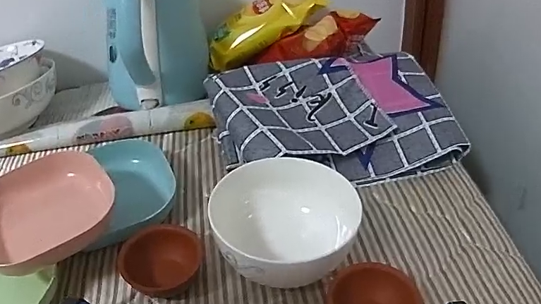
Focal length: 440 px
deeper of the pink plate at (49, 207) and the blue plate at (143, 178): the blue plate
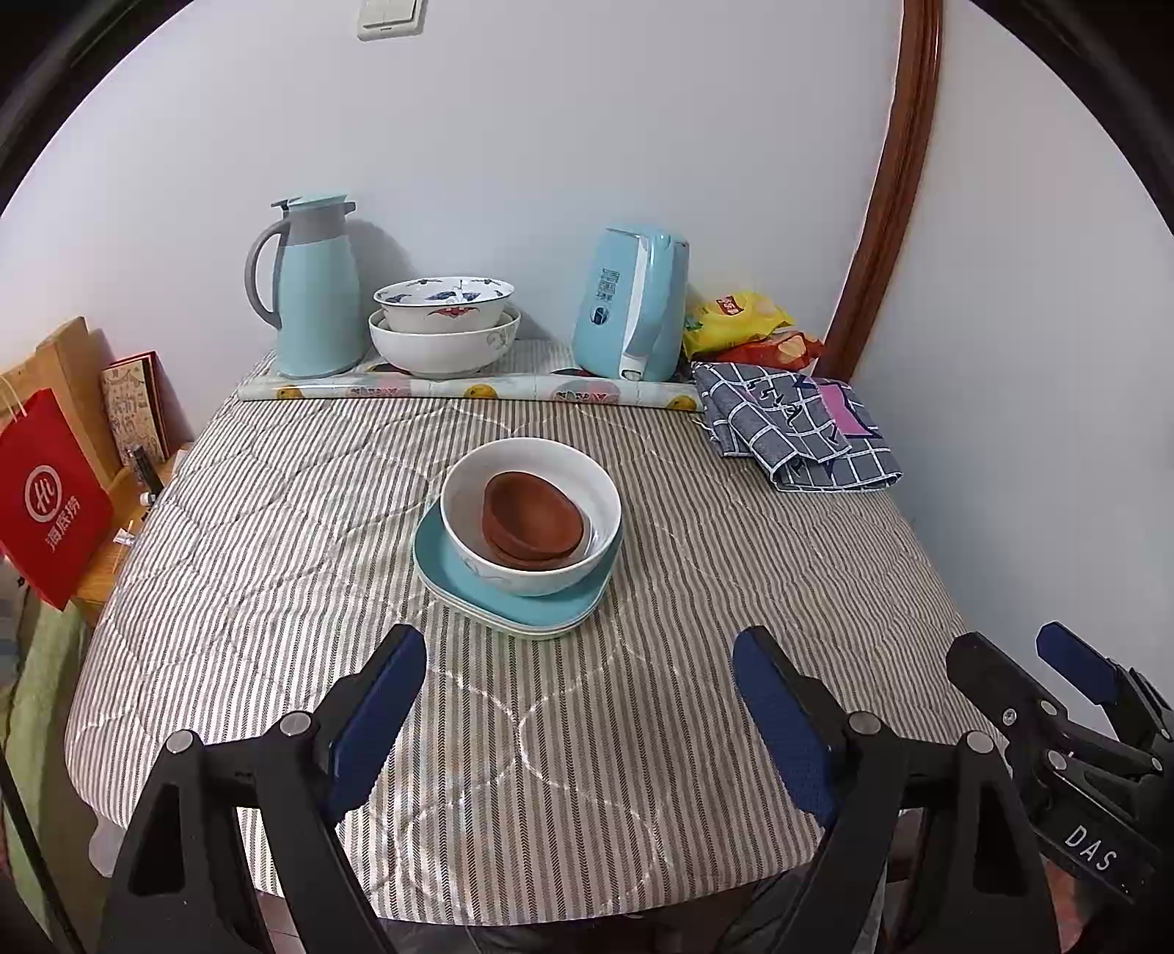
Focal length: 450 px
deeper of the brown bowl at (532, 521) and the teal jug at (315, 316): the teal jug
